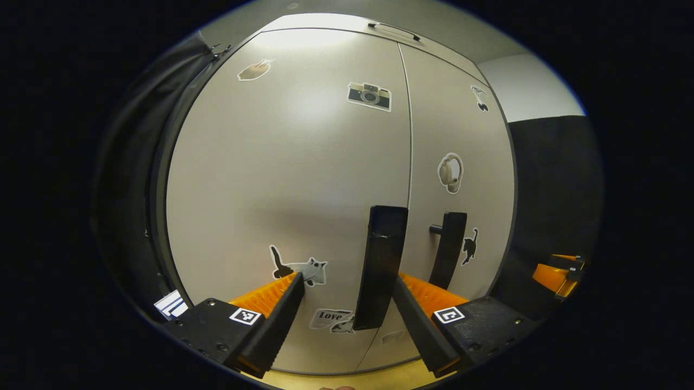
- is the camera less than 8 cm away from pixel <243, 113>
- no
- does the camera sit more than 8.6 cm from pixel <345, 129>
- yes
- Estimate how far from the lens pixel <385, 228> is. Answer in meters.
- 0.120 m
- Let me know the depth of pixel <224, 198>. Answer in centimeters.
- 12.7 cm
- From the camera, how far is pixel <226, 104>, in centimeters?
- 12.5 cm
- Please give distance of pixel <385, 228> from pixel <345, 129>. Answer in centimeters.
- 10.6 cm
